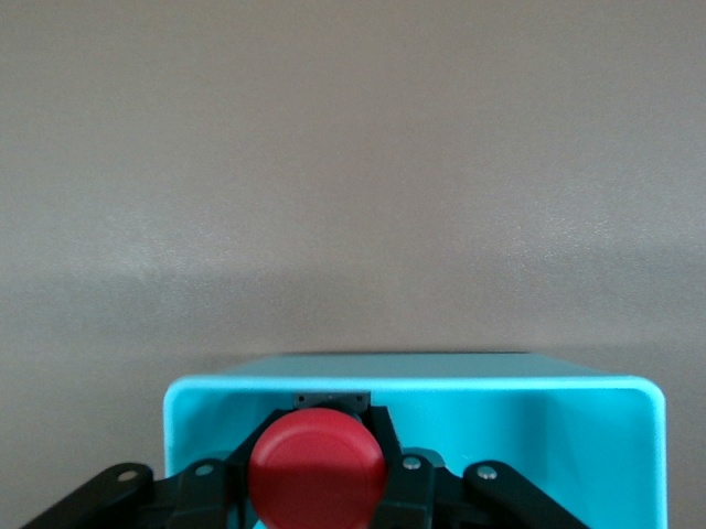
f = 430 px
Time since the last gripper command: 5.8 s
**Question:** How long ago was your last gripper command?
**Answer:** My last gripper command was 5.8 s ago.

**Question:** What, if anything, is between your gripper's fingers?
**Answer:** A smooth, round red object.

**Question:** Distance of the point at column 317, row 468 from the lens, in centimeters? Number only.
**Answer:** 11

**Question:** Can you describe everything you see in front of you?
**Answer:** I see a bright cyan bin with rounded corners on a plain grey surface. In front of it, at the bottom of my view, are the black parts of my gripper with metal screws, and a smooth, round red object sits between them.

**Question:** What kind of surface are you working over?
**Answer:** I'm working over a plain, smooth grey surface with a slight sheen.

